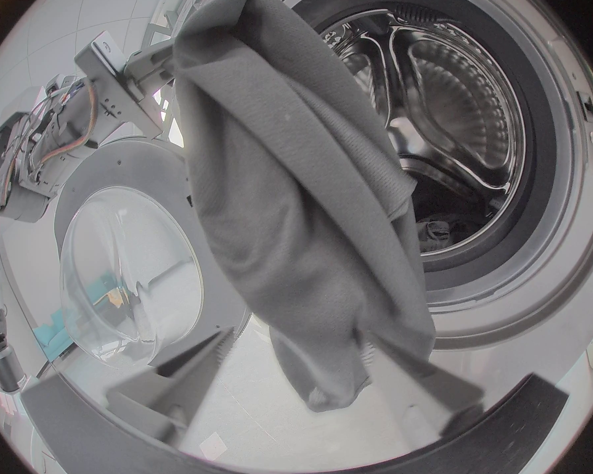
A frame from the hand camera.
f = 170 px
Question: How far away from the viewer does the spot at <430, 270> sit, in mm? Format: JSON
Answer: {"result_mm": 175}

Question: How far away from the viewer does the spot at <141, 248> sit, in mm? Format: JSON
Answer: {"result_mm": 208}

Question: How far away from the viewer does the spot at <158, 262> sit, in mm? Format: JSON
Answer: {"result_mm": 217}

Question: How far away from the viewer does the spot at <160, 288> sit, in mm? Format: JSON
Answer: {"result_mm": 222}

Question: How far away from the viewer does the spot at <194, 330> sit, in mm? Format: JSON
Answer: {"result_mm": 246}

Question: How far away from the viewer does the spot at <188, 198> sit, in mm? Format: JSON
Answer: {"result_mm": 206}

